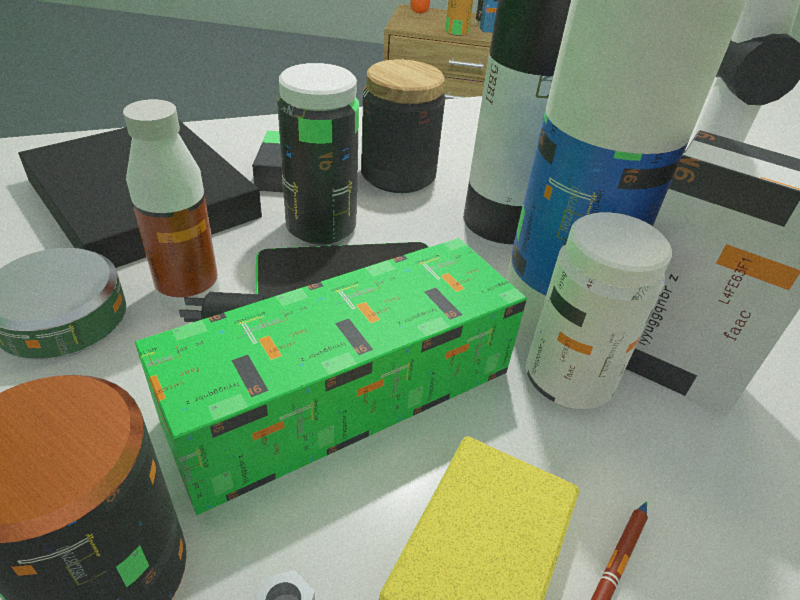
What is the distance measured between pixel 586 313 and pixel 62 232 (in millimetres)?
427

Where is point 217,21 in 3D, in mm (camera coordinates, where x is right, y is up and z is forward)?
(-1047, 1598, 3441)

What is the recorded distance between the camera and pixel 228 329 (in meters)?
0.332

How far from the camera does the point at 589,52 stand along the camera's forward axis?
12.67 inches

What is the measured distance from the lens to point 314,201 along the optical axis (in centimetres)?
48.0

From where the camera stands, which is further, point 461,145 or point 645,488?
point 461,145

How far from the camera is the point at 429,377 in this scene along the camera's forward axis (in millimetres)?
365

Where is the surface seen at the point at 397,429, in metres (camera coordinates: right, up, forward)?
(-0.002, -0.081, 0.374)

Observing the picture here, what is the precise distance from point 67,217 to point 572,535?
42.7cm

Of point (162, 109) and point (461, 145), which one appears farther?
point (461, 145)

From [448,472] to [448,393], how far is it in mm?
74

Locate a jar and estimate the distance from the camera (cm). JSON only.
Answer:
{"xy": [596, 308], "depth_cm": 33.5}

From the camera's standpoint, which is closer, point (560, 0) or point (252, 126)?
point (560, 0)

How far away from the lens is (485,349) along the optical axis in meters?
0.381

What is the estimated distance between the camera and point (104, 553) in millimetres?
228

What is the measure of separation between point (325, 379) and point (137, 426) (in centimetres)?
10.0

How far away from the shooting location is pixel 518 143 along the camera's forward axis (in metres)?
0.472

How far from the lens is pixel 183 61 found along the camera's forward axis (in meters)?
2.978
